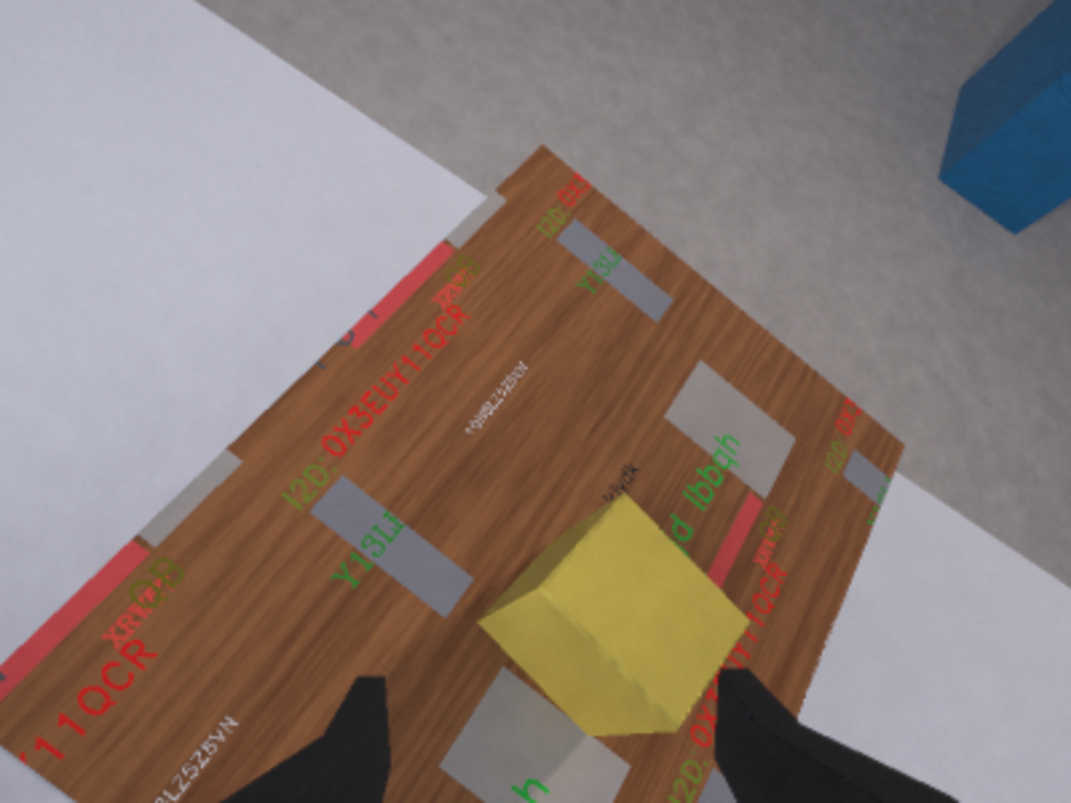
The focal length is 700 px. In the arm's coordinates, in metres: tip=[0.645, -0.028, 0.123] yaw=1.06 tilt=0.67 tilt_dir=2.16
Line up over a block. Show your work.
Block: at (617, 625)
Going straight down, the gripper lands at: (406, 735)
Gap right in the image ≈ 0.054 m
Gap up in the image ≈ 0.031 m
Image right, in the arm's axes = (cos(yaw), sin(yaw)) = (cos(1.06), sin(1.06)) = (0.489, 0.872)
Image up, in the arm's axes = (-sin(yaw), cos(yaw)) = (-0.872, 0.489)
Move = gap right × image right + gap up × image up = 0.054 × (0.489, 0.872) + 0.031 × (-0.872, 0.489) = (-0.001, 0.062) m
Goal = tip + move = (0.645, -0.028) + (-0.001, 0.062) = (0.644, 0.034) m
Distance to move = √((-0.001)² + 0.062²) = 0.062 m
Lined up already (within 0.02 m)? 0.062 ≥ 0.02, so no
